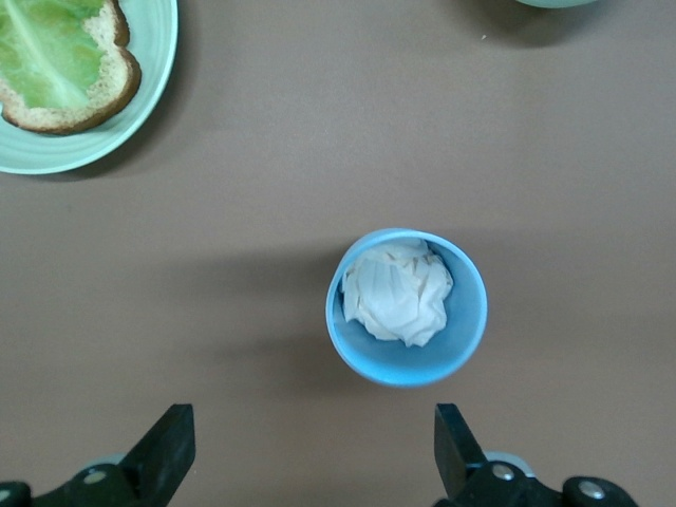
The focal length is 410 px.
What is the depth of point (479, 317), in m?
0.21
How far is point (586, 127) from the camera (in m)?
0.28
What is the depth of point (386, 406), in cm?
31.8
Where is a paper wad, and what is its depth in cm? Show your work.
Position in the image: (397, 294)
Opposite edges: (387, 340), (404, 239)
Span in pixels = sqrt((404 - 387)**2 + (340 - 239)**2) = 102 px
Physical span ~ 6.4 cm
Distance = focal length * physical span / span in pixels = 410 * 6.4 / 102 = 25.7 cm
